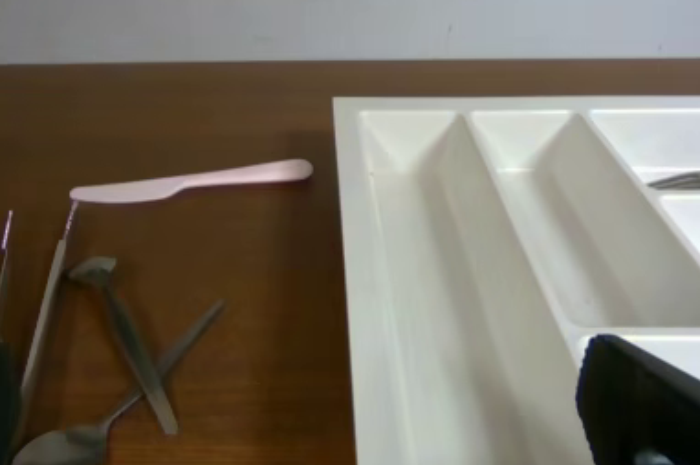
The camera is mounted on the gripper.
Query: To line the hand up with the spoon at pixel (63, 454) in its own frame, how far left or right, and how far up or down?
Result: Left 10.5 cm; down 15.7 cm.
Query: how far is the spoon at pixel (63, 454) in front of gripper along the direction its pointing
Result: 10.4 cm.
